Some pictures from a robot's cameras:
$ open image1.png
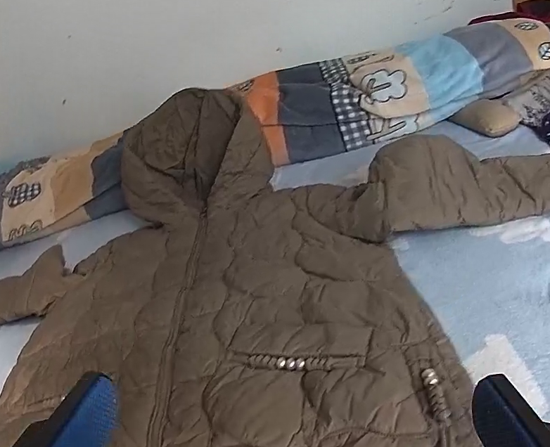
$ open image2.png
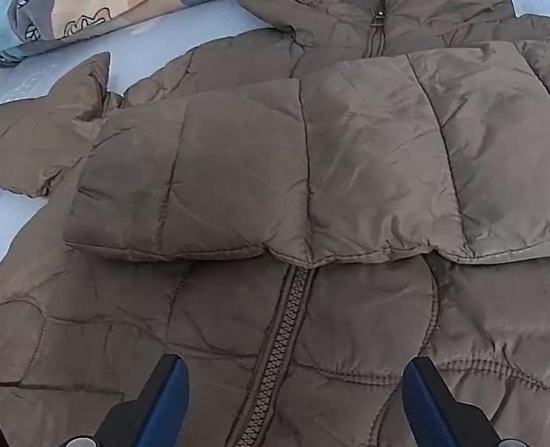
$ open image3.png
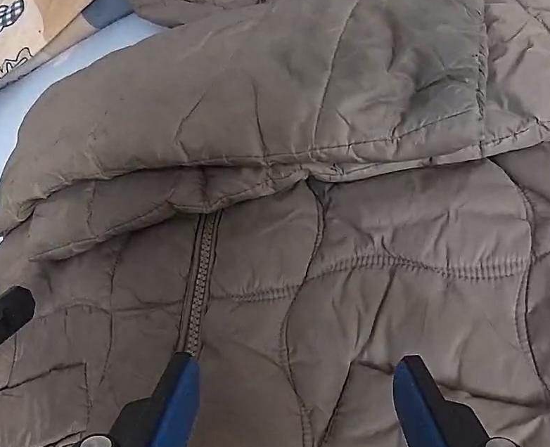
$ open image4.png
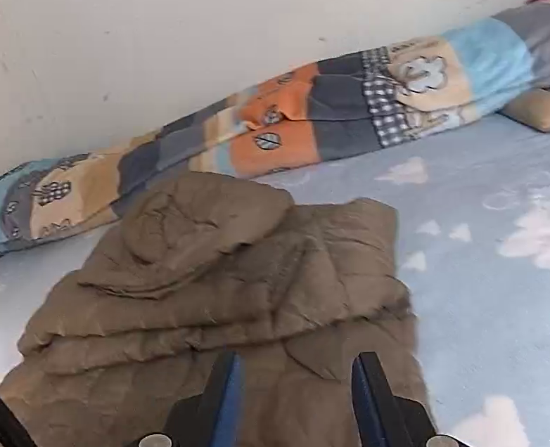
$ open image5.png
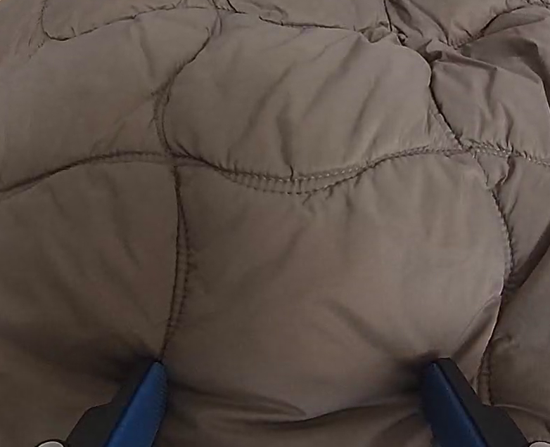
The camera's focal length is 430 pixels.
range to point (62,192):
115 mm.
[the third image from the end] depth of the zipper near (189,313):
195 mm.
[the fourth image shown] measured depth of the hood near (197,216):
530 mm.
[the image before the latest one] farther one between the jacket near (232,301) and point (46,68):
Point (46,68).
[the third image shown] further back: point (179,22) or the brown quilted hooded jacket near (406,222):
Point (179,22).
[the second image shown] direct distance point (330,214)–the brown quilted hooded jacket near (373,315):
48 mm.
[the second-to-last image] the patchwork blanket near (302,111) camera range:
819 mm.
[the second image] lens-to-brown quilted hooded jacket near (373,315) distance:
163 mm.
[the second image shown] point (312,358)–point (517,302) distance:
84 mm.
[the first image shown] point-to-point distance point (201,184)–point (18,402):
536 mm.
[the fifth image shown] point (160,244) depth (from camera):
112 mm.
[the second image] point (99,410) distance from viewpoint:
171 mm.
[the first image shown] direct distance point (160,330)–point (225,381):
128 mm.
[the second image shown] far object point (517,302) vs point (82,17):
Point (82,17).
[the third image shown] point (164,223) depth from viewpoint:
234 mm.
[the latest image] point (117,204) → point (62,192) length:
19 mm.
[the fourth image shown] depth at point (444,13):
1069 mm.
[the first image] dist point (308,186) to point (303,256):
232 mm.
